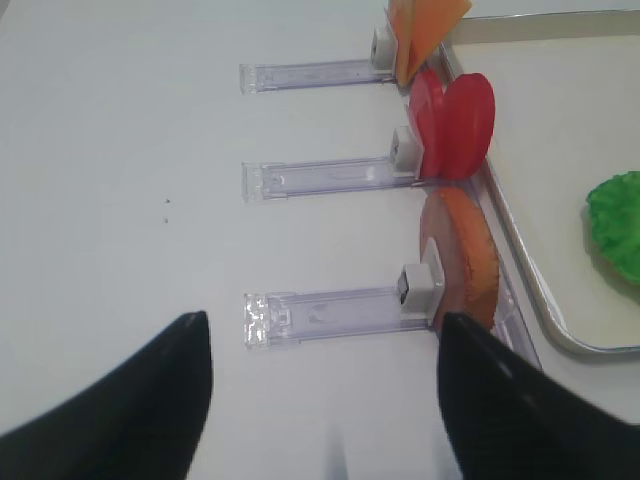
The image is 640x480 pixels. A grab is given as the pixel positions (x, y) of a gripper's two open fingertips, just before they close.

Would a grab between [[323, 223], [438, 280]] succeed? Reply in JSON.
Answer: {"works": false, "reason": "finger_hits_object"}

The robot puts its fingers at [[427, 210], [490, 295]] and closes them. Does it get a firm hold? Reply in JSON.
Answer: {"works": false, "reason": "too_narrow"}

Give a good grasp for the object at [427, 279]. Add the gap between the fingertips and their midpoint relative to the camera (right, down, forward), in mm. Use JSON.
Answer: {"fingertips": [[405, 260], [514, 249]], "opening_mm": 65, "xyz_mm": [82, 22, 289]}

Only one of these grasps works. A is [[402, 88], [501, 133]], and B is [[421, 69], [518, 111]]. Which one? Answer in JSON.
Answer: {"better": "A", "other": "slips"}

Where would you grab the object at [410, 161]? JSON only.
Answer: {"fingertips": [[399, 112], [502, 131]]}

